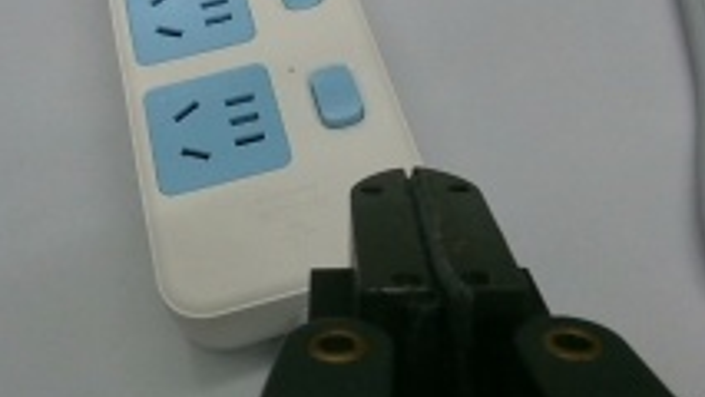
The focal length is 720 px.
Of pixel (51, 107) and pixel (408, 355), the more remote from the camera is pixel (51, 107).
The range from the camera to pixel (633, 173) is 21.1 cm.
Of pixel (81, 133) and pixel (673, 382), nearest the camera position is pixel (673, 382).
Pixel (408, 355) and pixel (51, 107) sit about 18.4 cm from each other.
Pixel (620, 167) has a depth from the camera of 21.2 cm.
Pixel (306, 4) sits 20.5 cm from the camera.
